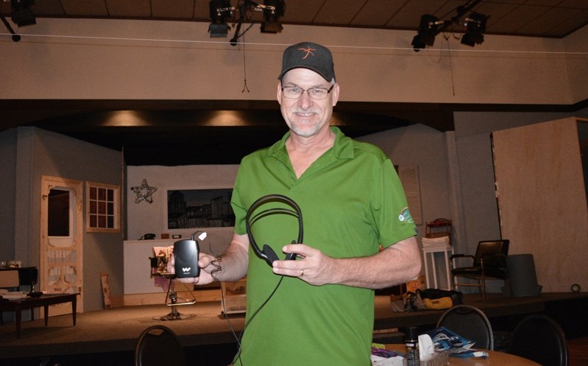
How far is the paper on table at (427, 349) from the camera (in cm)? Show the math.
Endpoints: (424, 334), (427, 360)
Physical span ≈ 11.1 cm
Apparent span = √((427 − 424)² + (360 − 334)²) = 26 px
Focal length ≈ 550 px
Distance = focal length × physical span / apparent span = 550 × 11.1 / 26 = 234.8 cm
